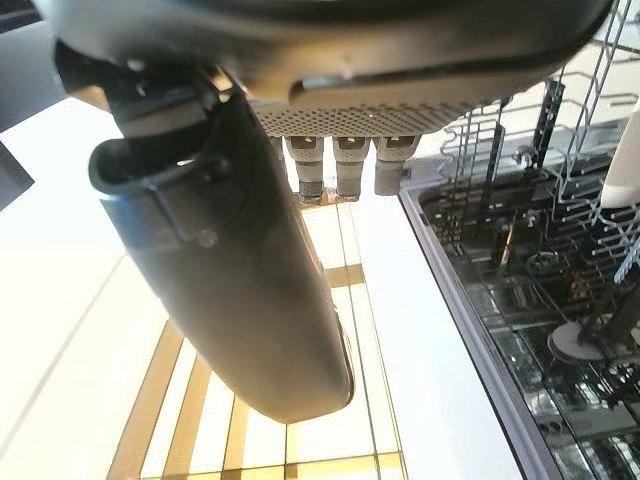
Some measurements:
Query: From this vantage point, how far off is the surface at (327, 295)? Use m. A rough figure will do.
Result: Roughly 0.08 m.
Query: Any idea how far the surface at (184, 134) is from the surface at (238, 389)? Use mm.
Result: Roughly 63 mm.
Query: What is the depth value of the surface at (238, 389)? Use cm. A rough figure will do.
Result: Roughly 8 cm.
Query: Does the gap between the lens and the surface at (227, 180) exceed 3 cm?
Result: Yep.
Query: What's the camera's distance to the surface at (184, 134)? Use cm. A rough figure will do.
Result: Roughly 5 cm.
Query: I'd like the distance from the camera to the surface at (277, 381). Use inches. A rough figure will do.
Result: Roughly 3 in.
